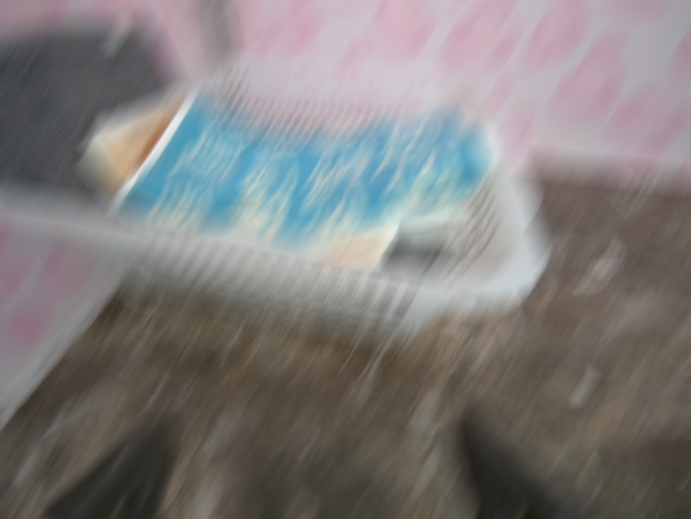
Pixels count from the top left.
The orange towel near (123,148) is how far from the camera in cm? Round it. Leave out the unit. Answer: 19
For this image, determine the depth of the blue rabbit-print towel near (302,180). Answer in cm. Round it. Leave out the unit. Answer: 25
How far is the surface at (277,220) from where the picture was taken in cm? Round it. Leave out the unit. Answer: 20
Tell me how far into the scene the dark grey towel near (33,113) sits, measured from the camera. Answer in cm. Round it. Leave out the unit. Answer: 17
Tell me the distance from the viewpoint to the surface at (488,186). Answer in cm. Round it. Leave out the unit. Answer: 19
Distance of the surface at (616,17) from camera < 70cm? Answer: yes
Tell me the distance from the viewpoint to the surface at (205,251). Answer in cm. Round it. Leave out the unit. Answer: 14
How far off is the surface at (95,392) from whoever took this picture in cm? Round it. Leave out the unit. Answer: 18
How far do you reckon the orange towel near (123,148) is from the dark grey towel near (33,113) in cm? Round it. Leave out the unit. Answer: 5
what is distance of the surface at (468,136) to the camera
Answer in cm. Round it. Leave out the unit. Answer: 18
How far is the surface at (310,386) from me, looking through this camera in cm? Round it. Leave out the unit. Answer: 20
